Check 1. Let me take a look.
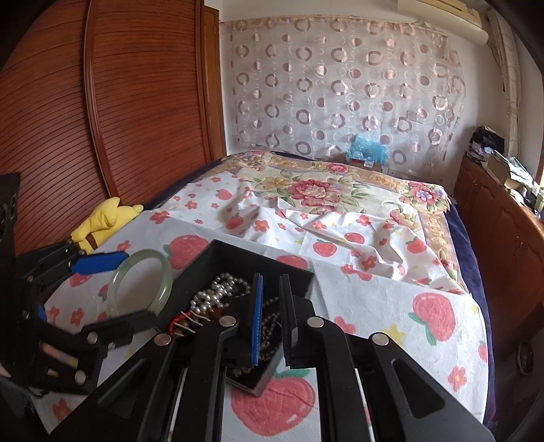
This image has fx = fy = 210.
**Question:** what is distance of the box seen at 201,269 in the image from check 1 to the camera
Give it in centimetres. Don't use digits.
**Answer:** twenty-three centimetres

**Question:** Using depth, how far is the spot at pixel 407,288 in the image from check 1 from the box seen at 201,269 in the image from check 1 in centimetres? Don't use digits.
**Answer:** twenty-seven centimetres

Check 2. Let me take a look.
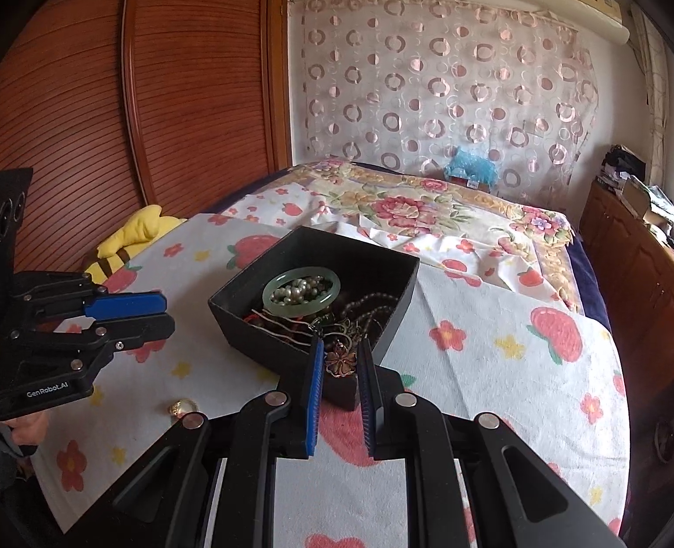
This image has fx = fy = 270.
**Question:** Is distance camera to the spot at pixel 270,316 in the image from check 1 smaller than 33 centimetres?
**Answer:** yep

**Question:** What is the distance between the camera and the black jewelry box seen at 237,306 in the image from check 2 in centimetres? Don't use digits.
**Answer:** twenty-two centimetres

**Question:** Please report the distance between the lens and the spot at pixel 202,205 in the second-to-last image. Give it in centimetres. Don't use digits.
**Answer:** eighty-five centimetres

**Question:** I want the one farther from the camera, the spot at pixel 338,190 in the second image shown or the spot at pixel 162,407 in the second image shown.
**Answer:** the spot at pixel 338,190 in the second image shown

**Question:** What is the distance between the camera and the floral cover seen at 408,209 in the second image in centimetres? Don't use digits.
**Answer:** one hundred six centimetres

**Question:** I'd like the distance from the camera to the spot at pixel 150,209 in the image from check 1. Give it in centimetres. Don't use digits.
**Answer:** eighty-two centimetres

